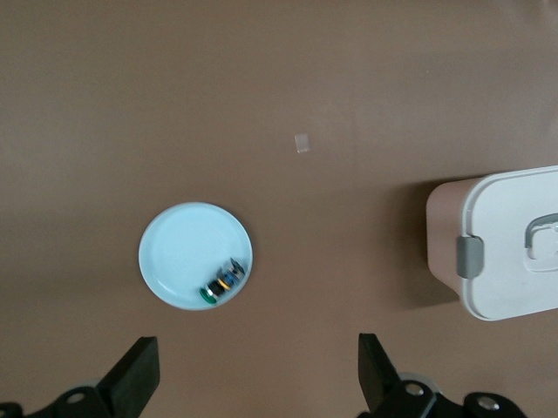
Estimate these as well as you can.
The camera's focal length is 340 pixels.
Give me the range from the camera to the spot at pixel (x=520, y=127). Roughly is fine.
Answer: Around 66 centimetres.
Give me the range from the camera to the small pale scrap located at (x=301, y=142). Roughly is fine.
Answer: Around 59 centimetres.
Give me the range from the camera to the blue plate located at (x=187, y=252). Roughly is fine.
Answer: Around 58 centimetres.
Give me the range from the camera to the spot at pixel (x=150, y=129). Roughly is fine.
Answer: Around 54 centimetres.
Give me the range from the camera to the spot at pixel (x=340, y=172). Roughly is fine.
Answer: Around 61 centimetres.
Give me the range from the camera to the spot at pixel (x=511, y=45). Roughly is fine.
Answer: Around 63 centimetres.
